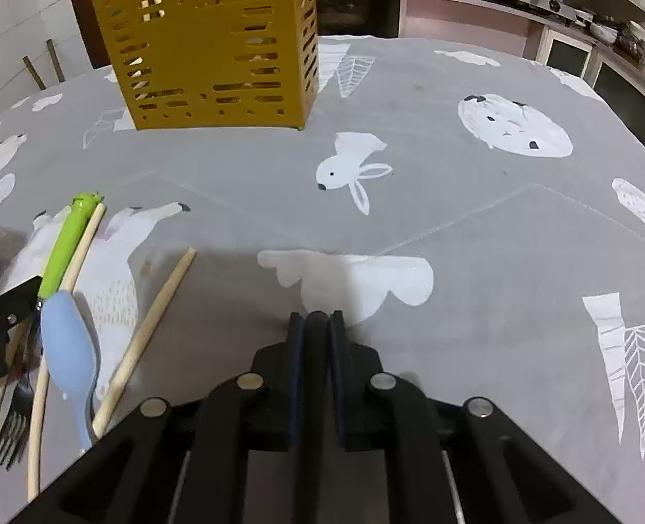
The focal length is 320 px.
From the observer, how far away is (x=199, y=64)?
170 mm

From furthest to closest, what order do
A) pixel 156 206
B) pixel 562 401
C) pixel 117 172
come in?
pixel 117 172, pixel 156 206, pixel 562 401

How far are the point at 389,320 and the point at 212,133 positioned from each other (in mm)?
176

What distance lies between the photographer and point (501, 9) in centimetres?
65.9

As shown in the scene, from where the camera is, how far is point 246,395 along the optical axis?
73mm

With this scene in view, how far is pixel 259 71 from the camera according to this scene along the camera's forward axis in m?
0.17

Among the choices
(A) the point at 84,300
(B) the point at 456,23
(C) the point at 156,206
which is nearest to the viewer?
(A) the point at 84,300

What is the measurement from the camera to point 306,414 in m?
0.11

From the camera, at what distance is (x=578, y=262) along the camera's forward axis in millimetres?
137

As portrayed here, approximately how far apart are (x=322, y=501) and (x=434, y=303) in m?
0.09

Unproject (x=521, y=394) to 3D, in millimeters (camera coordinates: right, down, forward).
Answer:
(82, 57, 105)

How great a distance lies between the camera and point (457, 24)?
772mm

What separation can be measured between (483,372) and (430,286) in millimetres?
45

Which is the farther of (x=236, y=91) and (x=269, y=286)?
(x=236, y=91)

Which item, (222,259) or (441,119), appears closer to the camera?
(222,259)

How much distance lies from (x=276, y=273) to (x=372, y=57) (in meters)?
0.25

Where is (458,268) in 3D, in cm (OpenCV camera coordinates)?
(6.4, 0.4, 14.0)

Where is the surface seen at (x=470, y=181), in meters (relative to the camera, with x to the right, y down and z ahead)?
(0.088, -0.046, 0.170)

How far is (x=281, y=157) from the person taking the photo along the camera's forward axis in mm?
186

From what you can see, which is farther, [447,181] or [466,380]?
[447,181]

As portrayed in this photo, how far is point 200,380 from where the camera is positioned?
0.11 meters

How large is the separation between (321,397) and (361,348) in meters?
0.03

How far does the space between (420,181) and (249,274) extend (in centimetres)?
10.7
